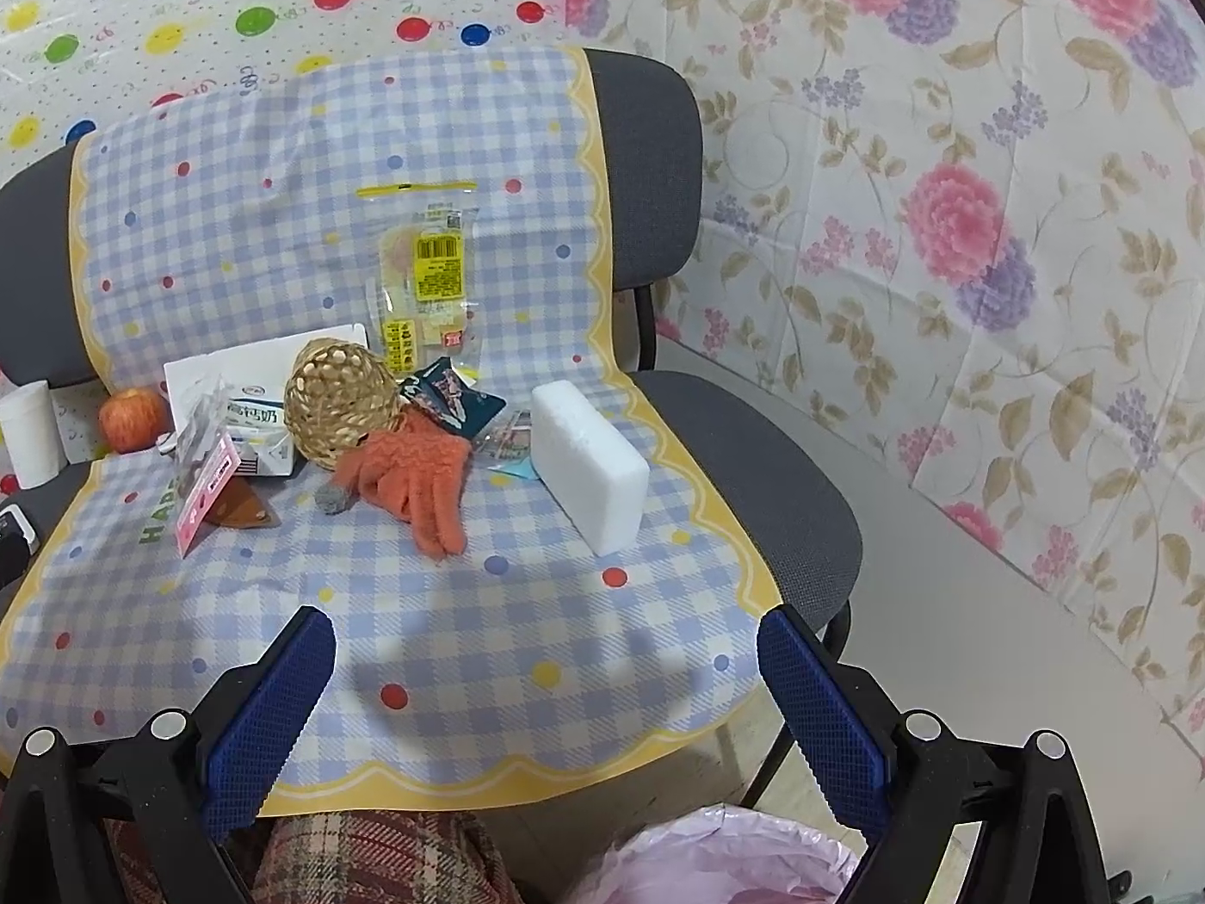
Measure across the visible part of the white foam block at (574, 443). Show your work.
Real size: about 11.5 cm
Edges: (535, 388), (638, 532)
Size in the image = sqrt((638 - 535)^2 + (532 - 388)^2) = 177 px
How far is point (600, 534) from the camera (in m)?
0.320
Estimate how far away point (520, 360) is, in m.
0.558
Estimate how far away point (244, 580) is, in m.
0.291
